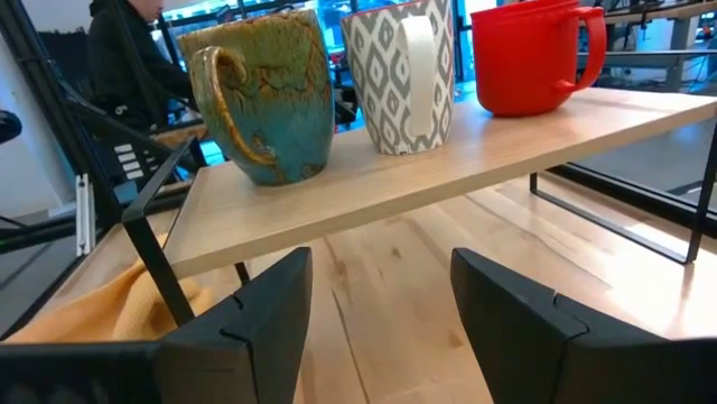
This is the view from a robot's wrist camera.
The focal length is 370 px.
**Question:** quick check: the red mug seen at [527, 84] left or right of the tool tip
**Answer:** Easy: right.

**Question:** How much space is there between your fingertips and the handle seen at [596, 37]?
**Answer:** Looks like 25.4 centimetres.

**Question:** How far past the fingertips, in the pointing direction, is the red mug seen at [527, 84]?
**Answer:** Roughly 21.4 centimetres.

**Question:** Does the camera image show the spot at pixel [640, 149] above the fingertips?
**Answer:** Yes.

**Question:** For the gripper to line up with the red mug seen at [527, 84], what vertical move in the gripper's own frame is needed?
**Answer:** Target offset 4.2 centimetres up.

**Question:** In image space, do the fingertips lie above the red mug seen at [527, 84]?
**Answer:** No.

